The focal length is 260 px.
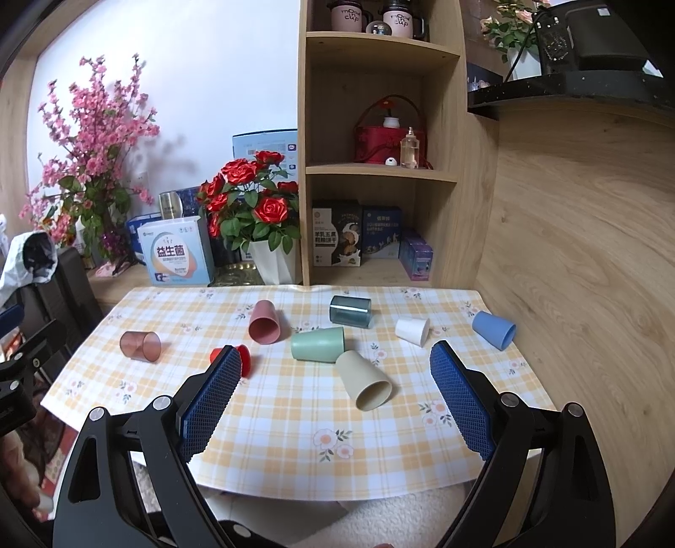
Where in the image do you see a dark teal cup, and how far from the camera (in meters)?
(350, 311), 0.601 meters

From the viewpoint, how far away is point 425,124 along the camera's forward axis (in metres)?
0.768

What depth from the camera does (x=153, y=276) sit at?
832mm

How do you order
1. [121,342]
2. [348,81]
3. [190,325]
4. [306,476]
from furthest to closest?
[348,81], [190,325], [121,342], [306,476]

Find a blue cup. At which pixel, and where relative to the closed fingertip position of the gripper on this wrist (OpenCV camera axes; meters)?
(494, 330), offset (0.379, 0.082, 0.395)

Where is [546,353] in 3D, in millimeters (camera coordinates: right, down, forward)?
(471, 162, 417)

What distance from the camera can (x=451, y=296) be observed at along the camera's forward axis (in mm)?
734

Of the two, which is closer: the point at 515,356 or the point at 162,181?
the point at 515,356

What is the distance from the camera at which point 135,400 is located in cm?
37.6

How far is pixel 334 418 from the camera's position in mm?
399

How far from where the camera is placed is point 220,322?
0.628 meters

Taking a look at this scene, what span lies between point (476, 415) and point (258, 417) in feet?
1.370

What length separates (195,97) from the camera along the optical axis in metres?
0.766

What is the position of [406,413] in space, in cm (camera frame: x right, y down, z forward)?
(12.9, 23.4, 40.3)

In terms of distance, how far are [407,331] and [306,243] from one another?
1.154 feet

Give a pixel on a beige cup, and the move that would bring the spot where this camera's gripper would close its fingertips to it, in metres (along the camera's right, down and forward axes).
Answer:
[365,380], offset (0.051, 0.124, 0.268)

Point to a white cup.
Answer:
[413,331]

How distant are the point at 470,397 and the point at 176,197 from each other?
102.4cm

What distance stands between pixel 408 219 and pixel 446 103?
509 millimetres

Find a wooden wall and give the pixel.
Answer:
(570, 274)

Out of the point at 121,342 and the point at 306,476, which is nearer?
the point at 306,476

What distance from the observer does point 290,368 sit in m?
0.502
